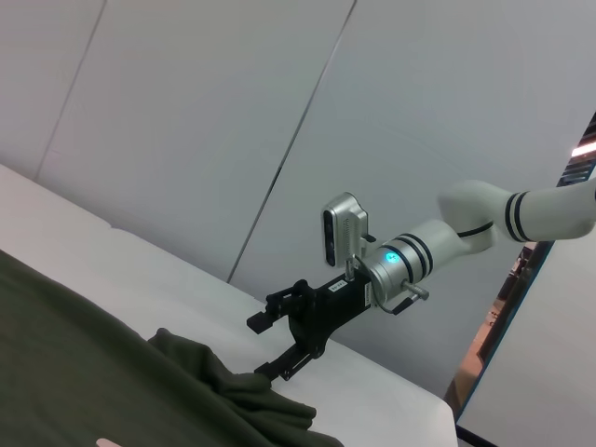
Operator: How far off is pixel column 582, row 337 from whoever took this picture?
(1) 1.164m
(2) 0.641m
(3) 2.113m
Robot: 3
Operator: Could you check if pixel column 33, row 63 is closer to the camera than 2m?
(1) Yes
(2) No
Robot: 1
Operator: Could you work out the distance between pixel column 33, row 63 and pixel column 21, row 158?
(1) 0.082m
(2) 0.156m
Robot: 2
